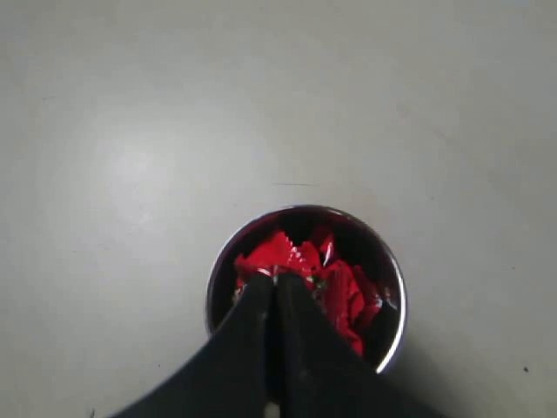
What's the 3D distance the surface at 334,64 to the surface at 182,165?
0.132 m

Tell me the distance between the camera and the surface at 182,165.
0.276 m

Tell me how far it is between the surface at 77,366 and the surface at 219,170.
0.131 m

